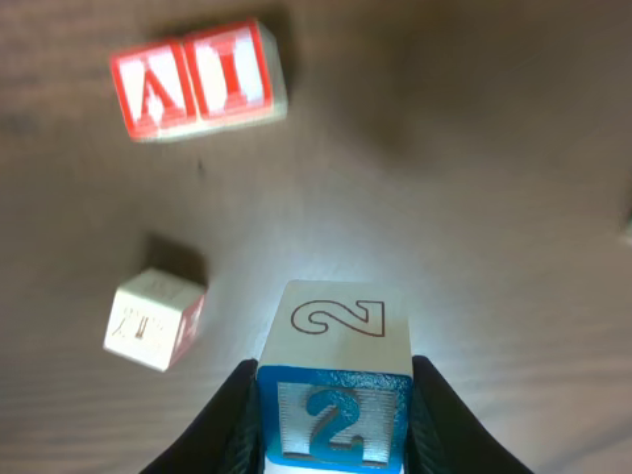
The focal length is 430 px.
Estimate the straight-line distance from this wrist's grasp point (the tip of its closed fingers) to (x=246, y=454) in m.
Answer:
0.024

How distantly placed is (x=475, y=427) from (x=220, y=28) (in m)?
0.182

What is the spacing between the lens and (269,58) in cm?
16.4

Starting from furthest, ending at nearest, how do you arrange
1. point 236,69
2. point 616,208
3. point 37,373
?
point 37,373
point 616,208
point 236,69

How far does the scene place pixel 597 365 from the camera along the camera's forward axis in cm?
19.4

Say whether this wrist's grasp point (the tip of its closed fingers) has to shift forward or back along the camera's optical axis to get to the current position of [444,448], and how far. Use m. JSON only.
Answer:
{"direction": "back", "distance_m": 0.036}

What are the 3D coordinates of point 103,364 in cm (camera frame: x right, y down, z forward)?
(-11.2, 6.7, 22.7)

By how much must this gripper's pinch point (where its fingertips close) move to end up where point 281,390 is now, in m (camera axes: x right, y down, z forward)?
(-0.009, -0.005, -0.014)

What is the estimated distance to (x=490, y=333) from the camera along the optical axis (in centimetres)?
19.7

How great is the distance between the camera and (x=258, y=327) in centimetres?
21.1

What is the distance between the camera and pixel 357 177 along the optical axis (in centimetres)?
19.1

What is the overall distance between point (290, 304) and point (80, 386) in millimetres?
191

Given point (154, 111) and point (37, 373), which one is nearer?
point (154, 111)

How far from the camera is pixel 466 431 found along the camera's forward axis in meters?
0.062

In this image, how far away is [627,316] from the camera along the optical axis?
18.8cm

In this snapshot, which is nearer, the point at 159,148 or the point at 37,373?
the point at 159,148

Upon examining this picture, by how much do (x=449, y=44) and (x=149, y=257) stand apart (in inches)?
6.61

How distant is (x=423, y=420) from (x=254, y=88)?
0.130 meters

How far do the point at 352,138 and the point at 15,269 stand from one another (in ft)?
0.604

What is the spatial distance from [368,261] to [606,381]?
0.125m

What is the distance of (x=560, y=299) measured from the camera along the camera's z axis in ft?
0.624

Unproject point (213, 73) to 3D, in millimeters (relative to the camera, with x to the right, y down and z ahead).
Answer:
(-38, -61, 159)

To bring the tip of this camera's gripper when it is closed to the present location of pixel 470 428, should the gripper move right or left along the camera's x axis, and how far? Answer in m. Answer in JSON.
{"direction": "right", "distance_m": 0.021}

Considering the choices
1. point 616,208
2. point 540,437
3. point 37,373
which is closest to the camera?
point 616,208

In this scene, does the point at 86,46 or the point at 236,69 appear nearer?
the point at 236,69

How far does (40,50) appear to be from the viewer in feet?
0.647

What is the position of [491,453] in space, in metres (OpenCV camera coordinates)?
(0.024, 0.029, 0.057)
